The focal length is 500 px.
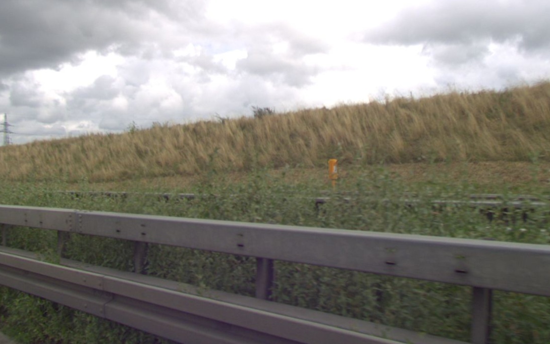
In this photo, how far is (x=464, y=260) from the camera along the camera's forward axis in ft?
6.90

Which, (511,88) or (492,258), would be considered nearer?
(492,258)

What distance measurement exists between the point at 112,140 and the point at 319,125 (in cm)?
2717

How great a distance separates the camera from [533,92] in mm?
25313

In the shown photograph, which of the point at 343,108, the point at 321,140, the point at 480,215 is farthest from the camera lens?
the point at 343,108

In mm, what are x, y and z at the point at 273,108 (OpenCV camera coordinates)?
(-132, -4817, 39566)

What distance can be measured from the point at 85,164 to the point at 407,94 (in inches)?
1194

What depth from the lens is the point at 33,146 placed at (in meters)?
62.0

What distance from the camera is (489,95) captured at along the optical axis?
2692 cm

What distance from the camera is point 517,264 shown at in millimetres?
2013

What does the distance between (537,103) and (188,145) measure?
24774mm

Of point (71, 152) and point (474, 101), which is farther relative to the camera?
point (71, 152)

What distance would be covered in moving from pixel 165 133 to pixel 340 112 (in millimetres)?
18258

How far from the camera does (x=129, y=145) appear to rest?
151ft

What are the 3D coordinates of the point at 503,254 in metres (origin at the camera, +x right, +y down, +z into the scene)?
(0.91, 0.32, 2.03)

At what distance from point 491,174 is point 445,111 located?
6.43 metres

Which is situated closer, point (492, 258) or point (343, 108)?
point (492, 258)

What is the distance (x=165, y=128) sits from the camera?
4563 centimetres

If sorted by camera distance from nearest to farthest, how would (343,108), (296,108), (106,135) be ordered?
1. (343,108)
2. (296,108)
3. (106,135)

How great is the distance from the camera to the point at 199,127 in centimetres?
4189

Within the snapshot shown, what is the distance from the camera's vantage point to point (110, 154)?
46230 millimetres

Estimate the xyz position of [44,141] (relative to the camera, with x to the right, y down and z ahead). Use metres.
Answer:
(-28.02, -3.66, 60.56)

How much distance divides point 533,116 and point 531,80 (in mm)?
4612
